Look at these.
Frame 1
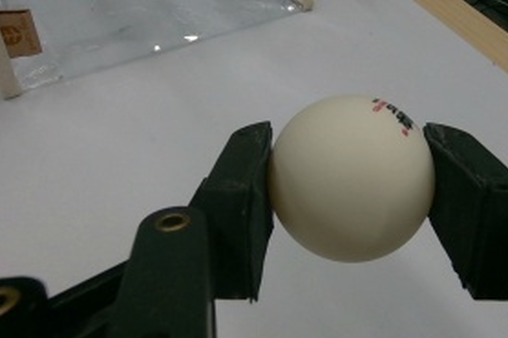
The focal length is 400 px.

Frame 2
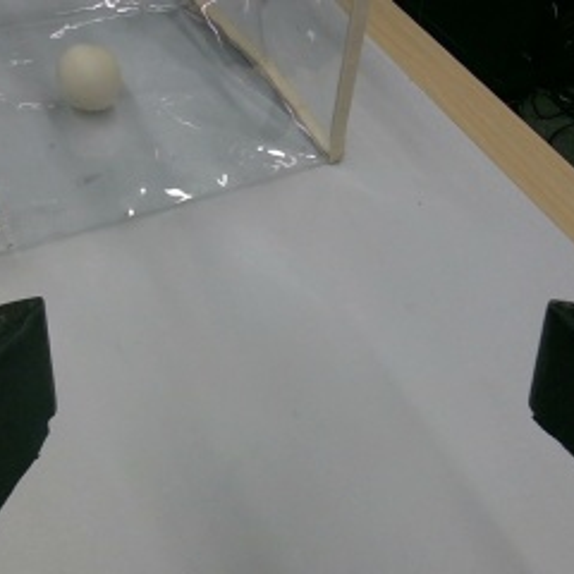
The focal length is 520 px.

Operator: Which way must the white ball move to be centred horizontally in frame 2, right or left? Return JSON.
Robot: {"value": "right"}
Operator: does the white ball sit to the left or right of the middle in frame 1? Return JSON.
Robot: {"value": "right"}
